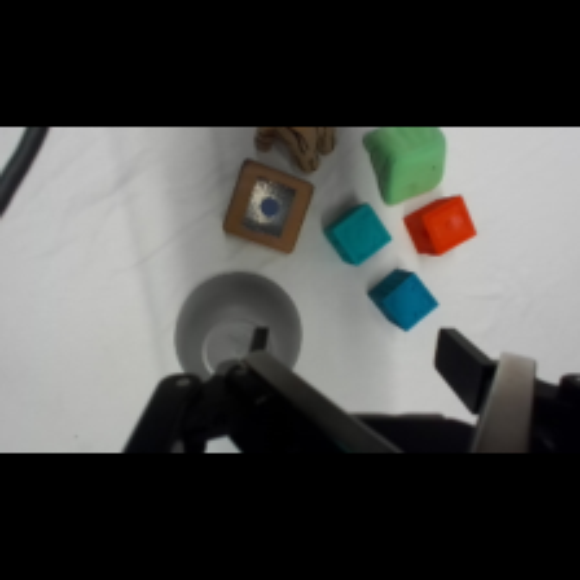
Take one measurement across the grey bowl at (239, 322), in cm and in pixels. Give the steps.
Real span ≈ 15.9 cm
Opposite edges: (178, 329), (299, 314)
Span in the image = √((299 - 178)² + (329 - 314)²) = 122 px
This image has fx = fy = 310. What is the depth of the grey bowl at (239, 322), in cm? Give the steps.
Distance from the camera = focal length × real span / span in the image = 310 × 15.9 / 122 = 40.4 cm
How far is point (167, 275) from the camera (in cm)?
41.7
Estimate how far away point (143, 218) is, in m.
0.403
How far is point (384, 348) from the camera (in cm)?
47.2
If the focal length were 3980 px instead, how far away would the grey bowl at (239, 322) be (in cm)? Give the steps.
Distance from the camera = focal length × real span / span in the image = 3980 × 15.9 / 122 = 518.7 cm
